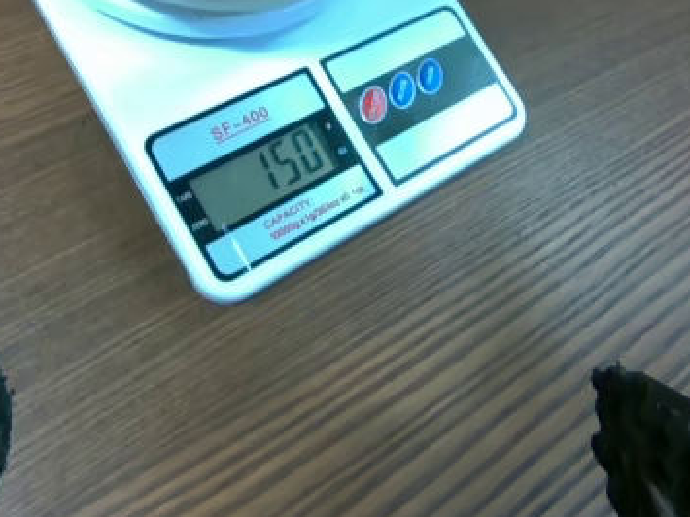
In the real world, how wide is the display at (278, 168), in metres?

0.020 m

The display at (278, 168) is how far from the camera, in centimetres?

22.3 cm

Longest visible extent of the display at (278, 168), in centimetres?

5.0 cm

